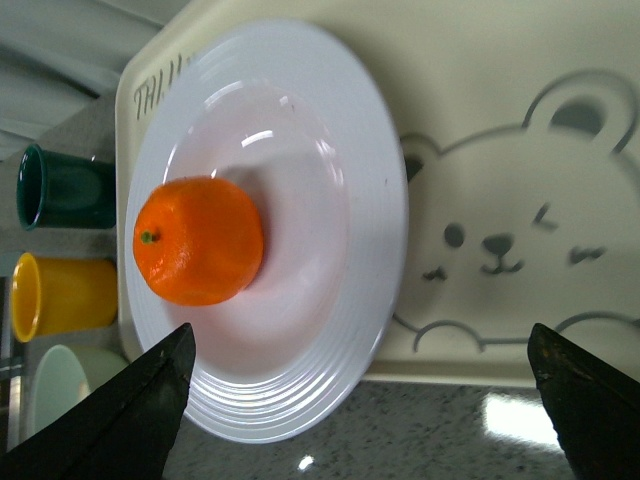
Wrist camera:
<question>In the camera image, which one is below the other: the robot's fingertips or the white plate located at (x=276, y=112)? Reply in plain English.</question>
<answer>The robot's fingertips appear below the white plate located at (x=276, y=112) in the camera image.</answer>
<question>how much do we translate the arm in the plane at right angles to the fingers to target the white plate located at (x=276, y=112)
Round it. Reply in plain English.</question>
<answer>I'd say 3 centimeters to the left and 2 centimeters up.</answer>
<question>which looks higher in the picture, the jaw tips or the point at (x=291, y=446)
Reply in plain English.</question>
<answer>The jaw tips are higher in the picture.</answer>
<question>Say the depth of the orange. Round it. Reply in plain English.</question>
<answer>Looks like 20 centimeters.</answer>
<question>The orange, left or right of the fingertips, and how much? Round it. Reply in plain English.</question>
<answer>7 centimeters to the left.</answer>
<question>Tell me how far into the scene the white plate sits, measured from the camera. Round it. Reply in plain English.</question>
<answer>I'd say 23 centimeters.</answer>
